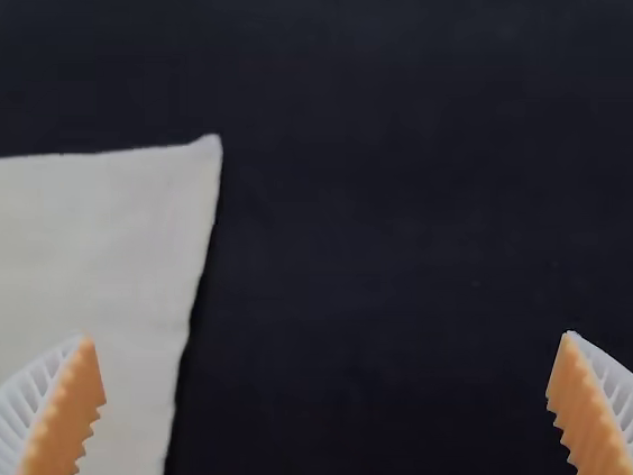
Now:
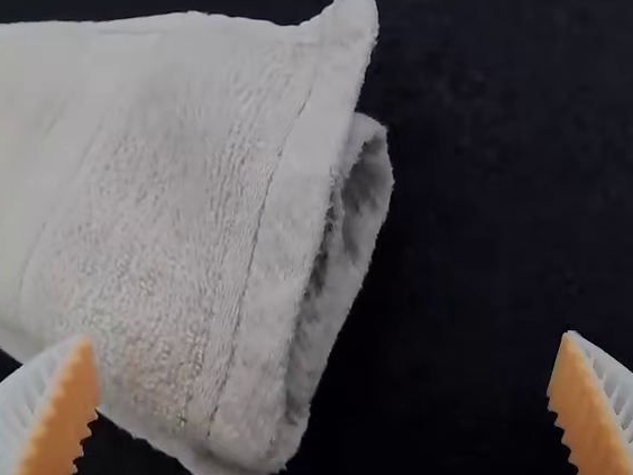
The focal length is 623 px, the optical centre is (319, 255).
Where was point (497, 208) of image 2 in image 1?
[219, 452]
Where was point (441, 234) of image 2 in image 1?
[192, 469]
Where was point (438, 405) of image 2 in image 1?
out of view
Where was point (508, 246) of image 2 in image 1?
[227, 471]
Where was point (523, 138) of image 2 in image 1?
[230, 411]
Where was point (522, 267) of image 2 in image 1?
out of view
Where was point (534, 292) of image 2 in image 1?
out of view
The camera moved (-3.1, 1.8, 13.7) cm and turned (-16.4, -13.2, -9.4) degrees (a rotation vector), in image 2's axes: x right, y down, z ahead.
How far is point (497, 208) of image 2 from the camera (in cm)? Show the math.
In image 1: (219, 452)
Lens distortion: too large to triangulate
Depth by eye: about 13.9 cm
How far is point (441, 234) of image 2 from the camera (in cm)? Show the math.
In image 1: (192, 469)
Lens distortion: too large to triangulate
Depth by eye: about 14.1 cm
